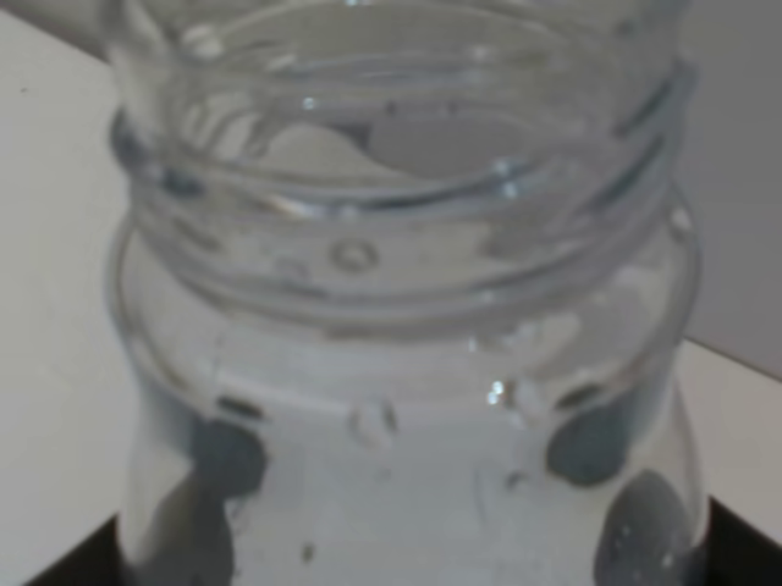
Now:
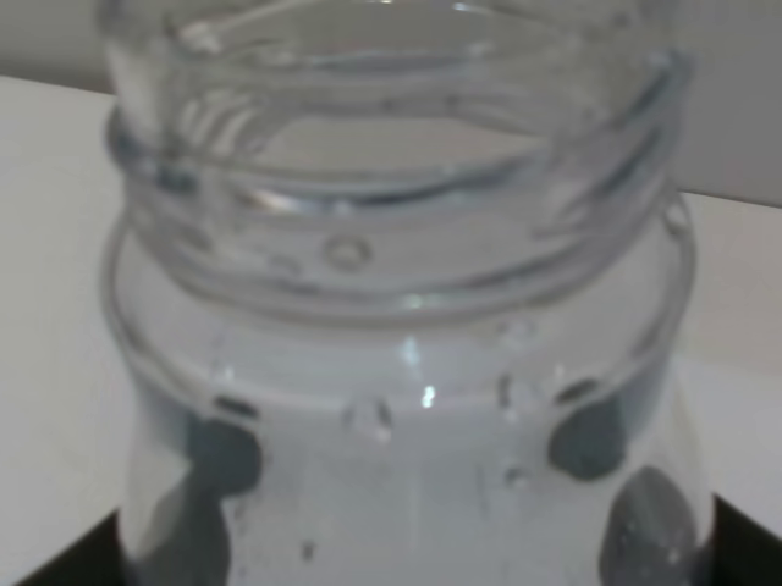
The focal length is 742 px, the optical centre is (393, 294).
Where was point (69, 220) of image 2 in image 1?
[98, 219]
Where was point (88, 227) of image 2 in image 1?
[114, 230]
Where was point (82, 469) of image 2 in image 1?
[80, 463]
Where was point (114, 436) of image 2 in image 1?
[110, 438]
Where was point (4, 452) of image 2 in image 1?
[17, 434]
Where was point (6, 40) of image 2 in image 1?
[66, 18]
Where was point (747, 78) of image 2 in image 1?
[699, 245]
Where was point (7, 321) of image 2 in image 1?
[33, 310]
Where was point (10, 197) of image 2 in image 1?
[49, 183]
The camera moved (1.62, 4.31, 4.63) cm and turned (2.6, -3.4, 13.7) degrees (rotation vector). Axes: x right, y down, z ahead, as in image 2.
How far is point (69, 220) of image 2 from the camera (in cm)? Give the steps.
In image 1: (98, 219)
Lens distortion: small
Without the rotation = (98, 219) rotated by (-2.6, 3.4, -13.7) degrees = (143, 319)
Disparity in y = 319 - 220 = 99 px
Pixels from centre = 319 - 294 = 25 px
Depth = (focal length * move down - pixels from centre * move ahead) / disparity = (742 * 4.31 - 25 * 4.63) / 99 = (3198.02 - 115.75) / 99 = 3082.27 / 99 = 31.1 cm
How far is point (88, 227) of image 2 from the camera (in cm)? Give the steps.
In image 1: (114, 230)
Lens distortion: small
Without the rotation = (114, 230) rotated by (-2.6, 3.4, -13.7) degrees = (160, 326)
Disparity in y = 326 - 227 = 99 px
Pixels from centre = 326 - 294 = 32 px
Depth = (focal length * move down - pixels from centre * move ahead) / disparity = (742 * 4.31 - 32 * 4.63) / 99 = (3198.02 - 148.16) / 99 = 3049.86 / 99 = 30.8 cm
